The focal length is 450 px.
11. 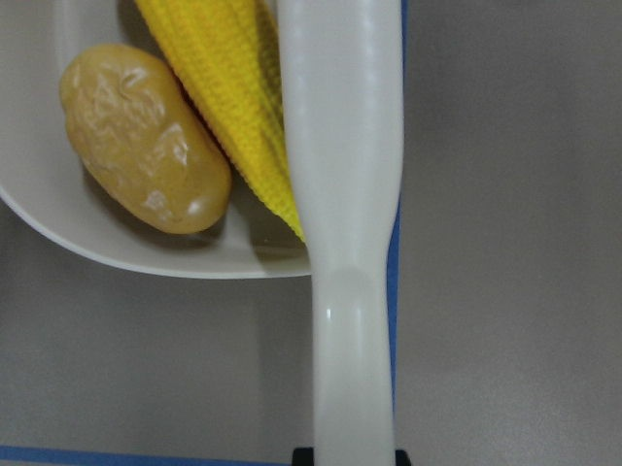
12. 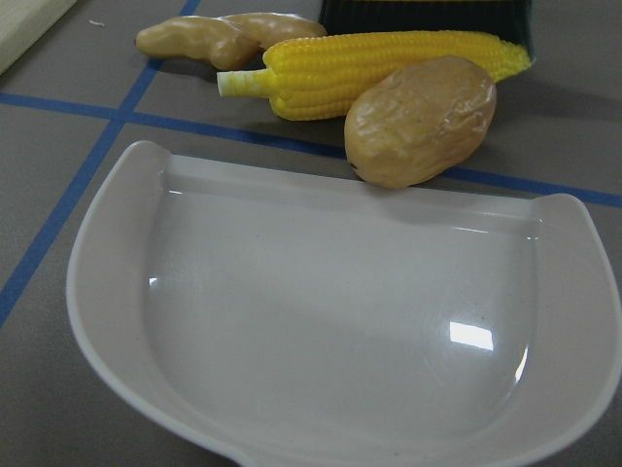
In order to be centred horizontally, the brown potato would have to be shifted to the left.
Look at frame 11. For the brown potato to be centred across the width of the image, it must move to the right.
